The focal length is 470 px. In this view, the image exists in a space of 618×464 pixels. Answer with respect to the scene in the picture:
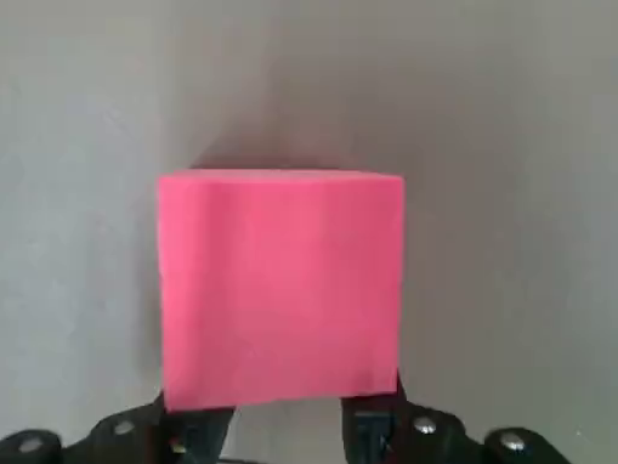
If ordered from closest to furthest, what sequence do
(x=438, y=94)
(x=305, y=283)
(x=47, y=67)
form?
(x=305, y=283), (x=47, y=67), (x=438, y=94)

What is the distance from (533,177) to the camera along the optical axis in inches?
7.47

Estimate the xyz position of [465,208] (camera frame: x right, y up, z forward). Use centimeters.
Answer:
(6.3, 1.0, 18.7)

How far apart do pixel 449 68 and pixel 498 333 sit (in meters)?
0.111

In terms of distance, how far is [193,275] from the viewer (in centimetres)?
10.8

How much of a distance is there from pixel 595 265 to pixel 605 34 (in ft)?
0.318

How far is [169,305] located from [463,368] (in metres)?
0.138

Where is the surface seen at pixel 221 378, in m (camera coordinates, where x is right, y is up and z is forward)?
(-0.020, -0.034, 0.111)

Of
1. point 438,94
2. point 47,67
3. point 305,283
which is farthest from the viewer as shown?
point 438,94

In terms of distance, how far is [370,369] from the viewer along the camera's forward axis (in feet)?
0.380

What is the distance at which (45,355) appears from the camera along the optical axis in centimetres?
17.0

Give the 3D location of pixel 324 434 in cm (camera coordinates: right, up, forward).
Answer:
(0.6, -8.1, 19.0)

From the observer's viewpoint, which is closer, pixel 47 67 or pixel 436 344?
pixel 47 67

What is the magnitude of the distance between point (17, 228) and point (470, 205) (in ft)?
0.548

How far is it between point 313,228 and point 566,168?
0.448 feet

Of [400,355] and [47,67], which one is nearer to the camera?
[47,67]

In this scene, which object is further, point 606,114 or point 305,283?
point 606,114

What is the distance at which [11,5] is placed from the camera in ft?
0.500

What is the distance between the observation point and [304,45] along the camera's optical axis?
0.552ft

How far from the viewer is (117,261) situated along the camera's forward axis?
0.169m

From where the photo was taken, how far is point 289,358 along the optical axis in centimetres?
11.3

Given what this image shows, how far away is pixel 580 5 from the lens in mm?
182

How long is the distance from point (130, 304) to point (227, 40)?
0.330 ft
